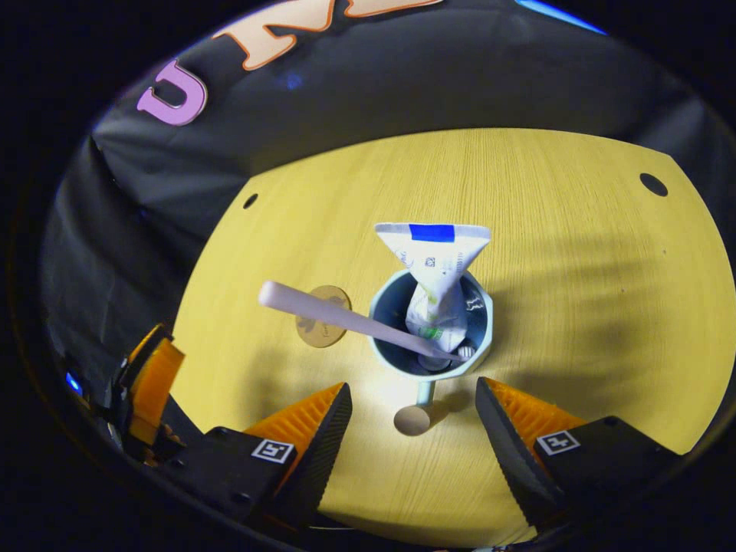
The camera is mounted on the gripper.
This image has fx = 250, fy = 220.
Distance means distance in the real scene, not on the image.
As the crow flies, pixel x=337, y=275 to pixel x=405, y=360 is 19 centimeters.
In this image, the depth of pixel x=405, y=360 is roughly 15 centimeters.
In camera coordinates, pixel x=547, y=346 has a depth of 17 centimeters.
The distance of pixel x=521, y=166 from pixel x=547, y=346 is about 27 centimeters.
From where the picture was taken, pixel x=402, y=365 is about 14 centimeters away.
Pixel x=563, y=263 appears at a camera distance of 19 centimeters.
Out of pixel x=238, y=192 and pixel x=521, y=166, the one further from the camera is pixel x=238, y=192.
Seen from the camera, pixel x=337, y=275 lies at a depth of 32 centimeters.
